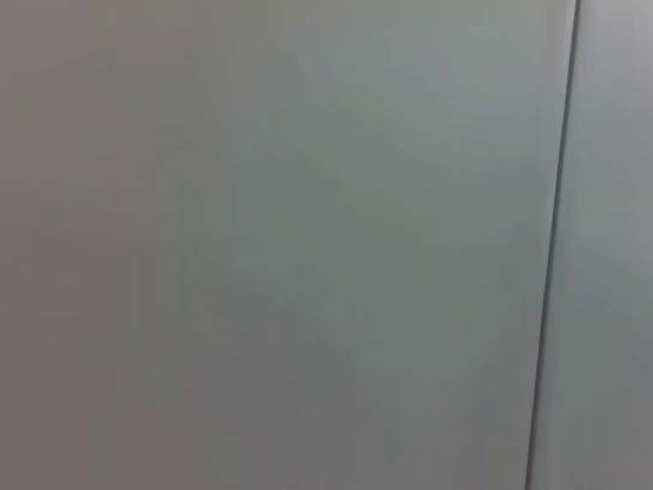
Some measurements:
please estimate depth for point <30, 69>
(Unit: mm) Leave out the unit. 322
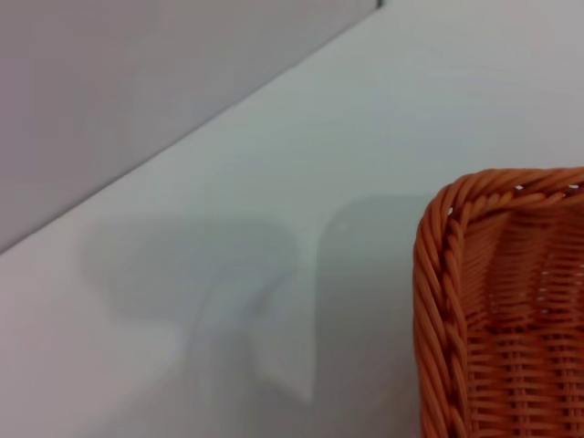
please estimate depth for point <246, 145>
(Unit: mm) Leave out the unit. 332
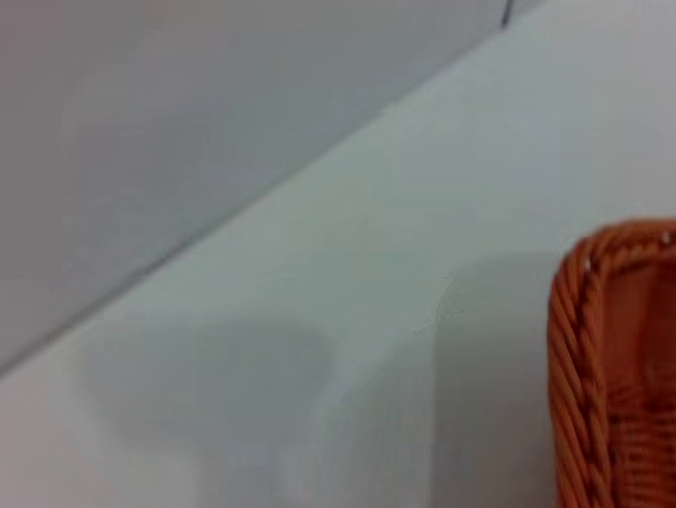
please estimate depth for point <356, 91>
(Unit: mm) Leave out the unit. 403
